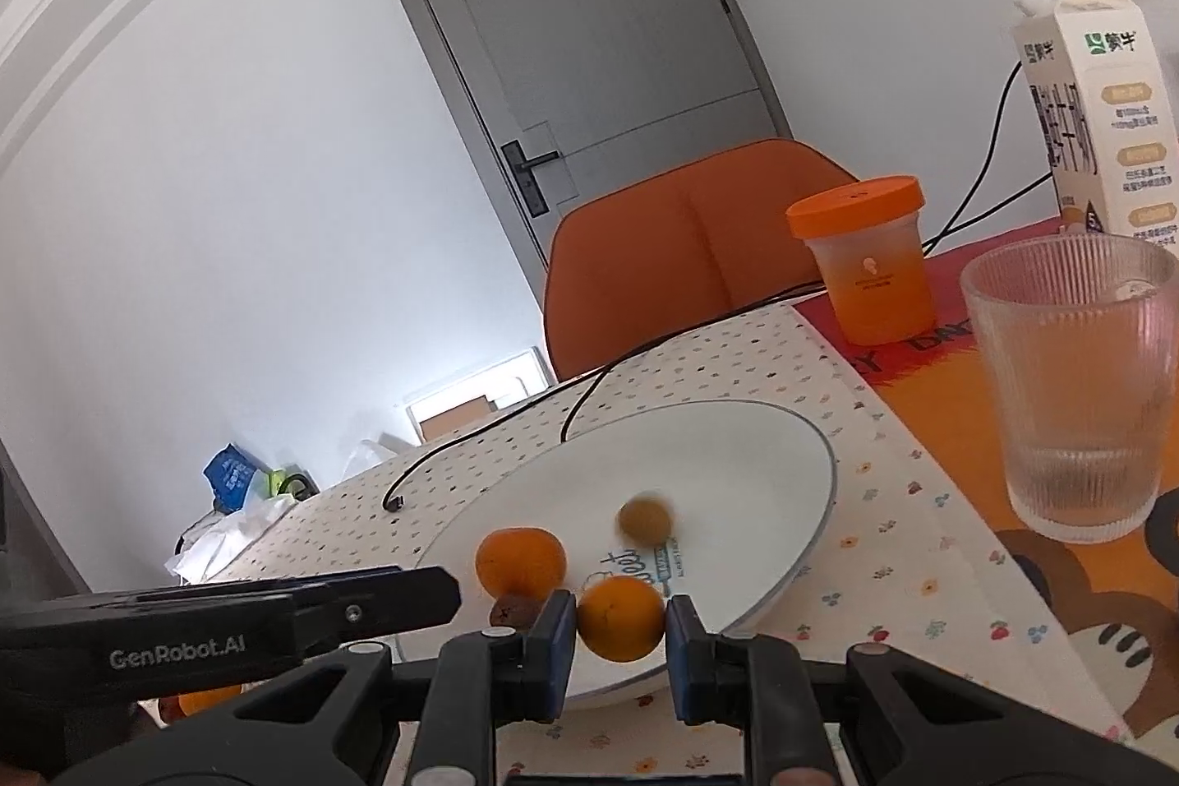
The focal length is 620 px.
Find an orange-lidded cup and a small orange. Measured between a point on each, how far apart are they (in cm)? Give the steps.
Orange-lidded cup: pixel (861, 230), depth ≈ 36.6 cm
Small orange: pixel (619, 616), depth ≈ 13.1 cm
Offset in the image plane ≈ 24.5 cm
Depth offset = 36.6 - 13.1 = 23.5 cm
Total distance = sqrt(offset in the image plane^2 + depth offset^2) = sqrt(24.5^2 + 23.5^2) = 33.9 cm
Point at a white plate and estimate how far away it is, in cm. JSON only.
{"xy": [747, 475], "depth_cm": 29.2}
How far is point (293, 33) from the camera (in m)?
1.357
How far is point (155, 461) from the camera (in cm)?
191.7
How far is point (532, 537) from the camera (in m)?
0.280
